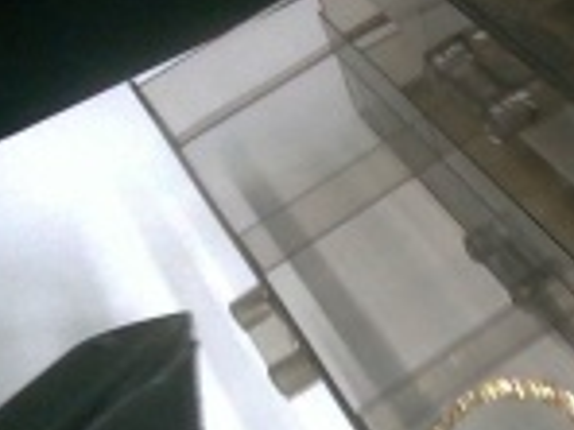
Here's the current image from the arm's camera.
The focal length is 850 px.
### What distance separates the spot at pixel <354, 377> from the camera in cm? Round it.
The camera is 26 centimetres from the spot at pixel <354, 377>.

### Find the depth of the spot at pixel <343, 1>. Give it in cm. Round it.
Looks like 28 centimetres.

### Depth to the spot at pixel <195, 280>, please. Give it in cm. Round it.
The camera is 31 centimetres from the spot at pixel <195, 280>.

